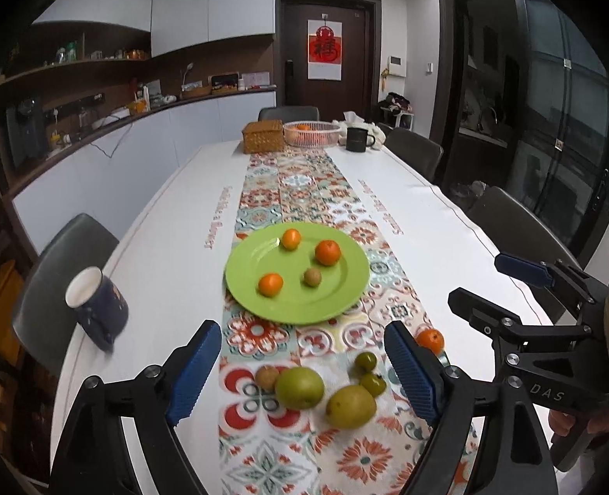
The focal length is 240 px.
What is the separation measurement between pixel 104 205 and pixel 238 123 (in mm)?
1244

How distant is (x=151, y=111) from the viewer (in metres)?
1.225

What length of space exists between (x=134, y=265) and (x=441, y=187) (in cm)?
223.4

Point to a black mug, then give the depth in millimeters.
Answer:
[358,139], 860 millimeters

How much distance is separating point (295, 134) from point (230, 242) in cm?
66.3

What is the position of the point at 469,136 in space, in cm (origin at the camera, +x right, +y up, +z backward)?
(149.2, 103.1, -161.2)

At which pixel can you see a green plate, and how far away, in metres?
(344,291), 0.326 metres

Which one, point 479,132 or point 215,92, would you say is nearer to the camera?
point 215,92

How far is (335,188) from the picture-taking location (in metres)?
0.616

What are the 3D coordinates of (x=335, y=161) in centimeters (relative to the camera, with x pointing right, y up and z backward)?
(10.9, 30.0, -79.1)

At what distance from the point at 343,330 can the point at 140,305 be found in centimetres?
31.5

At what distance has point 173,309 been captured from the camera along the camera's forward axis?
31.0 cm

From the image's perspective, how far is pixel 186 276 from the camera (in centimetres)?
36.4

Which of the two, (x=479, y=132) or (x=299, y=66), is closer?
(x=299, y=66)

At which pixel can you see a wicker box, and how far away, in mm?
(263, 137), 837 mm

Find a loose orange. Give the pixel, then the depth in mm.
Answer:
[431,340], 239 mm

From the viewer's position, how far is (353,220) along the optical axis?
19.48 inches

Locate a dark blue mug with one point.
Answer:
[97, 302]

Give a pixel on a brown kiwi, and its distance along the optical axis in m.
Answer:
[312,276], 0.335 m

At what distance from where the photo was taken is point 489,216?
469 mm

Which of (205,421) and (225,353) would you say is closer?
(205,421)

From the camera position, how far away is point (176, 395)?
0.203 feet

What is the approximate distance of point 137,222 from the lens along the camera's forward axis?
50.7 centimetres
